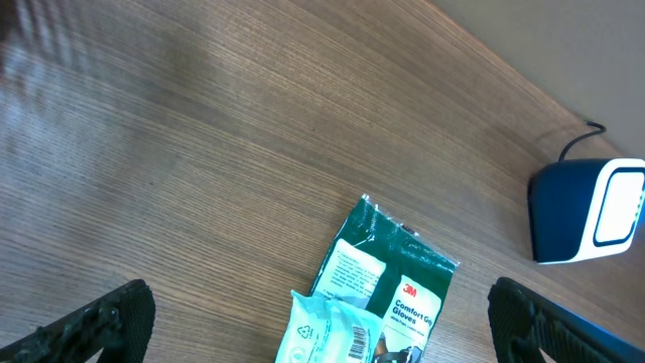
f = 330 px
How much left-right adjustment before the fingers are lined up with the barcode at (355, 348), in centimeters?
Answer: Approximately 2.7 centimeters right.
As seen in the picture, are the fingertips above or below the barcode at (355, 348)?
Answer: The fingertips appear above the barcode at (355, 348) in the picture.
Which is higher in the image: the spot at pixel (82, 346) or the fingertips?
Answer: The fingertips are higher in the image.
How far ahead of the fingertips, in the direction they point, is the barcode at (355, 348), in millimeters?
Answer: Around 102 millimeters forward.
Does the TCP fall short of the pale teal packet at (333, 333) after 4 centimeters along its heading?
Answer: yep
